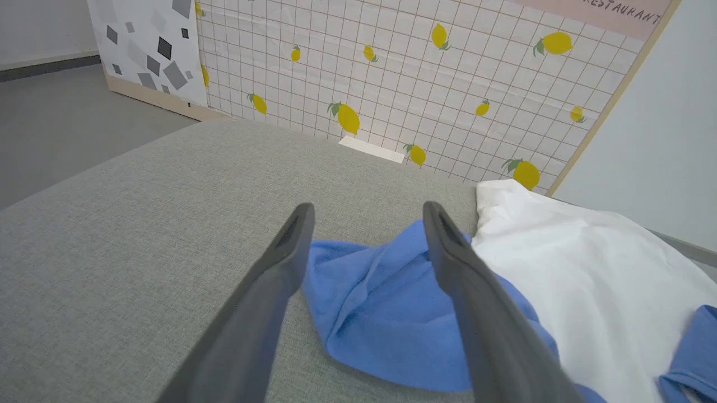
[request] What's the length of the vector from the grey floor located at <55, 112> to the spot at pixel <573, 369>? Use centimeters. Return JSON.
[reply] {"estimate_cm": 159}
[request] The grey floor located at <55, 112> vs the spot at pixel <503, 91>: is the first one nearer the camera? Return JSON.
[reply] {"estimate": false}
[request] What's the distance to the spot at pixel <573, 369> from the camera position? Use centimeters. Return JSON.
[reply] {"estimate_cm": 18}
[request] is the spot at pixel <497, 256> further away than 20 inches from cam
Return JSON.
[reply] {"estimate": false}
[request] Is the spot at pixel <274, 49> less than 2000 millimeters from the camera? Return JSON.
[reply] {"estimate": true}
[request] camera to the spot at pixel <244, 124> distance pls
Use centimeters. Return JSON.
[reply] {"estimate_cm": 42}
